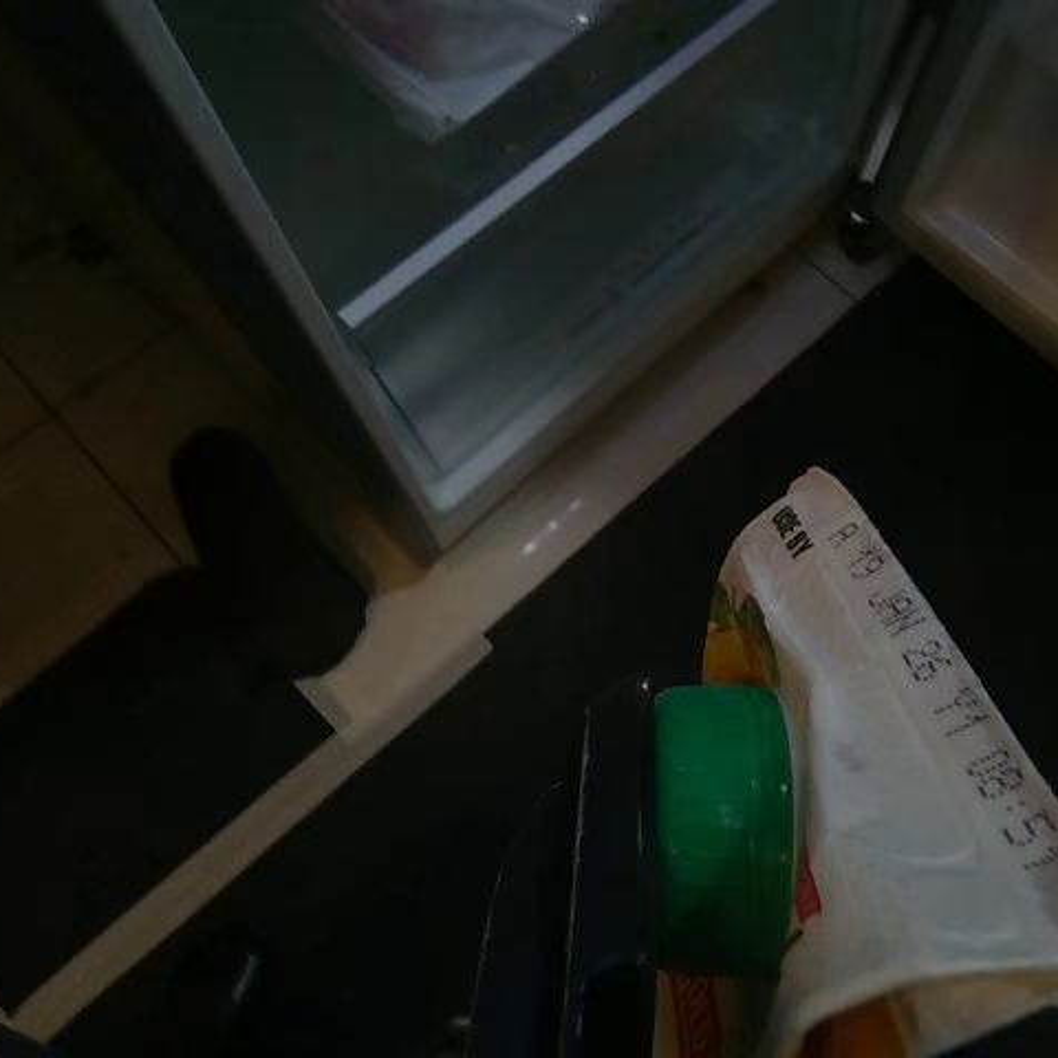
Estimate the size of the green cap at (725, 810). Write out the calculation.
Real size ≈ 2.8 cm
Endpoints: (725, 686), (725, 975)
Size in pixels = 975 - 686 = 289 px
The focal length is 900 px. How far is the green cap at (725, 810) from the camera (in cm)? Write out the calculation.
Distance = focal length × real size / size in pixels = 900 × 2.8 / 289 = 8.7 cm
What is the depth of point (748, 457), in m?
0.742
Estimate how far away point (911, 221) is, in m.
0.749
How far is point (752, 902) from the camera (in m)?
0.083
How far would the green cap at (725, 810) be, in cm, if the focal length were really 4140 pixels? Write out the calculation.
Distance = focal length × real size / size in pixels = 4140 × 2.8 / 289 = 40.1 cm
